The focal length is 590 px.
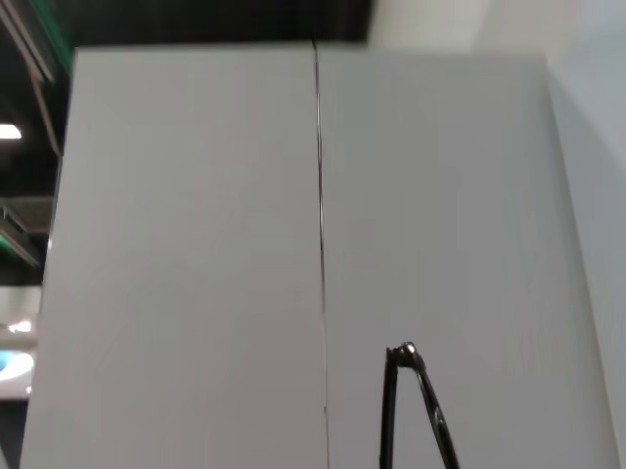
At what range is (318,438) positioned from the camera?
76.4 centimetres

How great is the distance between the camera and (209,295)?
0.83 meters

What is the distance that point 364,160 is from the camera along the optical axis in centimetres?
92.2

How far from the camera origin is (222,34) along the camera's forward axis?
330.6 centimetres

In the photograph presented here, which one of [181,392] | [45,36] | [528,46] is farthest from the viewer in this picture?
[45,36]

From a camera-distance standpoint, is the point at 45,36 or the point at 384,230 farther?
the point at 45,36

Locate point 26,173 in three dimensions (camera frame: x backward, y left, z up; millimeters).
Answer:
(-4145, 2028, 434)

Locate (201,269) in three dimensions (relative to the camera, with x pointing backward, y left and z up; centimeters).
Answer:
(-84.1, 16.8, -4.7)

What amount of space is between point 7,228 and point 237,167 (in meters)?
4.11

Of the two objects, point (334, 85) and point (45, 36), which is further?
point (45, 36)

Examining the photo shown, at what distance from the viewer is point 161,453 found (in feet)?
2.44

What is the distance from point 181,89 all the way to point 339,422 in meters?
0.56

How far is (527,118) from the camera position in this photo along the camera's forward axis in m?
0.98

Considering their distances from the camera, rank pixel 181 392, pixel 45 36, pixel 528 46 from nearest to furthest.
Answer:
pixel 181 392 < pixel 528 46 < pixel 45 36

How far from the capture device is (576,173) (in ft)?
3.04

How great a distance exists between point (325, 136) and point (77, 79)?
0.40 meters

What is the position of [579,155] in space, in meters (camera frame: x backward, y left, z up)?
(-0.921, -0.401, 0.124)

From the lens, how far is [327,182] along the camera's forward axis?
90.4 cm

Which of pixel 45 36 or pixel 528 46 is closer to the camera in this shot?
pixel 528 46

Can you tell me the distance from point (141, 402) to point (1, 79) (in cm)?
324.5

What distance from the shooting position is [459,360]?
818 millimetres

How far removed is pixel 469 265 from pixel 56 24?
3.06 m

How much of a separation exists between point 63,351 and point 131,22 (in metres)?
2.85
